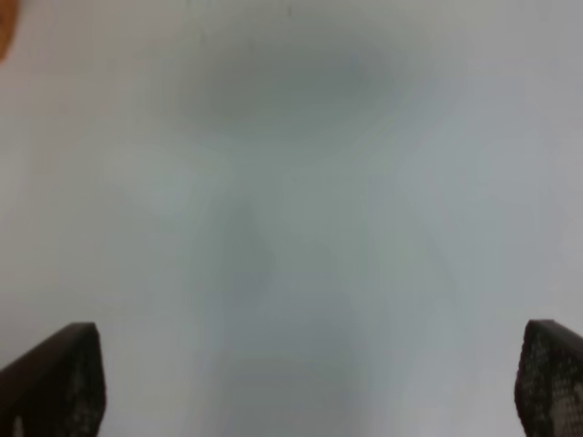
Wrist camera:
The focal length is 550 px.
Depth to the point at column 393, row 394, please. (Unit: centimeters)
34.1
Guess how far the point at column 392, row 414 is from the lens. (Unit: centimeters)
33.8
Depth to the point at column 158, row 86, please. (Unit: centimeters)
38.7
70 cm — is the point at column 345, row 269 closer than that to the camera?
Yep.
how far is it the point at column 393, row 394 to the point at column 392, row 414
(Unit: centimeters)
1.2
